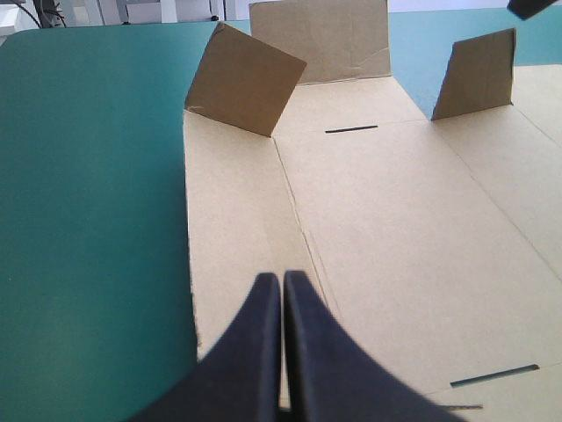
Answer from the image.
[request] Which has more distance from the camera: the spot at pixel (x=277, y=255) or the spot at pixel (x=302, y=399)?
[a] the spot at pixel (x=277, y=255)
[b] the spot at pixel (x=302, y=399)
[reply] a
[request] Which has more distance from the camera: the spot at pixel (x=437, y=32) or the box seen at (x=395, y=228)?
[a] the box seen at (x=395, y=228)
[b] the spot at pixel (x=437, y=32)
[reply] b
[request] Which has more distance from the camera: the spot at pixel (x=108, y=112) or the spot at pixel (x=544, y=358)?
[a] the spot at pixel (x=108, y=112)
[b] the spot at pixel (x=544, y=358)
[reply] a
[request] Which has more distance from the camera: the spot at pixel (x=133, y=301) or the spot at pixel (x=73, y=162)?
[a] the spot at pixel (x=133, y=301)
[b] the spot at pixel (x=73, y=162)
[reply] b
[request] How far does the spot at pixel (x=302, y=399) sit from the spot at pixel (x=133, y=301)?
[a] 39.8 cm
[b] 28.4 cm
[reply] b
